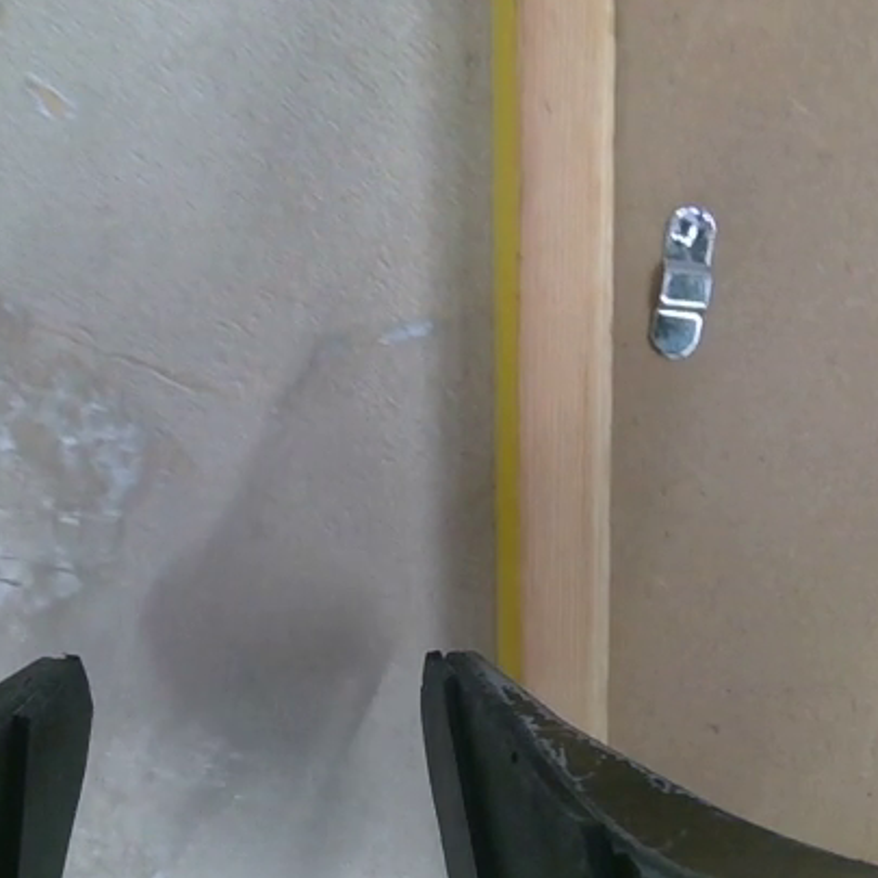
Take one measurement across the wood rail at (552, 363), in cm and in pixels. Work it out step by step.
Physical size ~ 2.0 cm
Endpoints: (497, 363), (612, 363)
Size in pixels = 612 - 497 = 115 px
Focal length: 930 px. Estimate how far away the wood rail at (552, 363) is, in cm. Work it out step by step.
Depth = focal length * physical size / size in pixels = 930 * 2.0 / 115 = 16.2 cm
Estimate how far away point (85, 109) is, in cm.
15.8
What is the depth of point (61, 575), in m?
0.172
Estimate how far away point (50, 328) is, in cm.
16.5
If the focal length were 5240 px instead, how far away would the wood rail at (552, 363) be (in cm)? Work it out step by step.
Depth = focal length * physical size / size in pixels = 5240 * 2.0 / 115 = 91.1 cm
